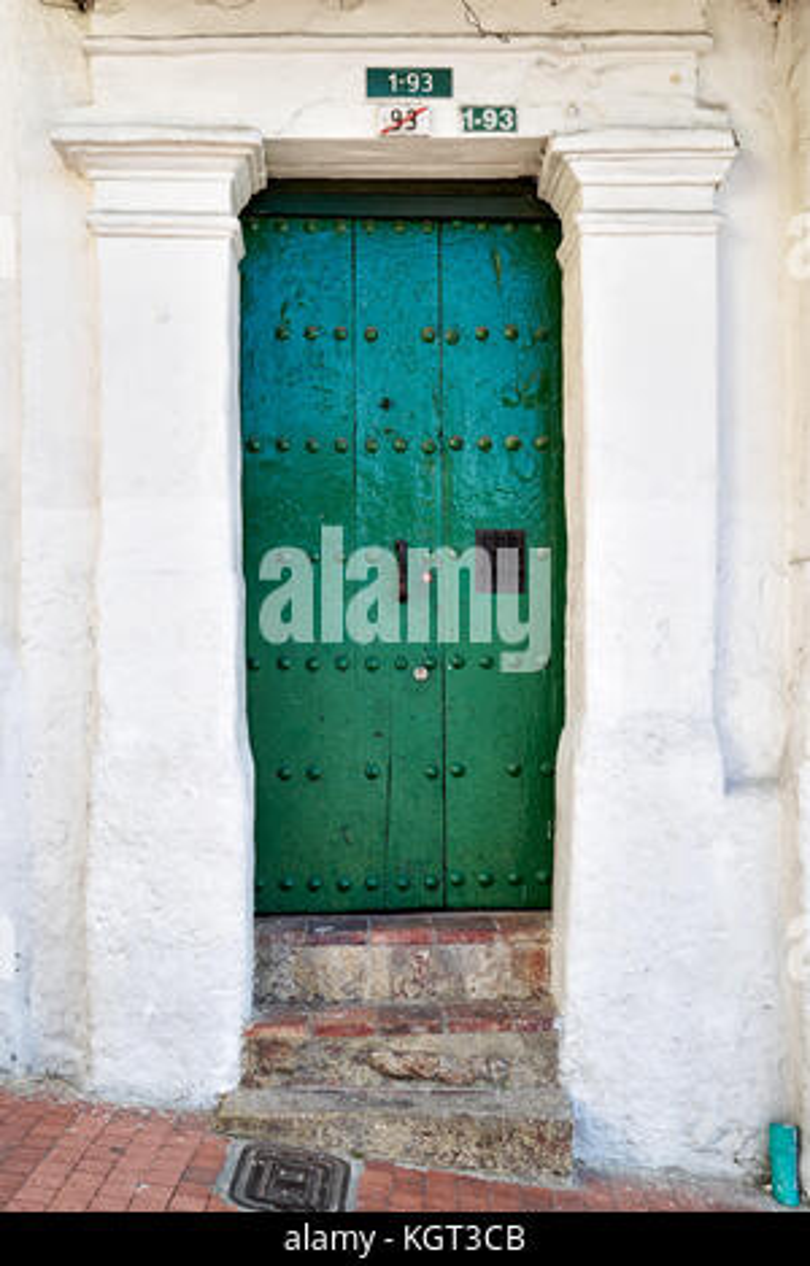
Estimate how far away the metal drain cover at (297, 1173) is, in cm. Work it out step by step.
Endpoints: (230, 1176), (350, 1184)
Actual size ≈ 32.6 cm
Size in the image = √((350 - 230)² + (1184 - 1176)²) = 120 px
Focal length ≈ 1100 px
Distance = focal length · actual size / size in the image = 1100 · 32.6 / 120 = 298.8 cm
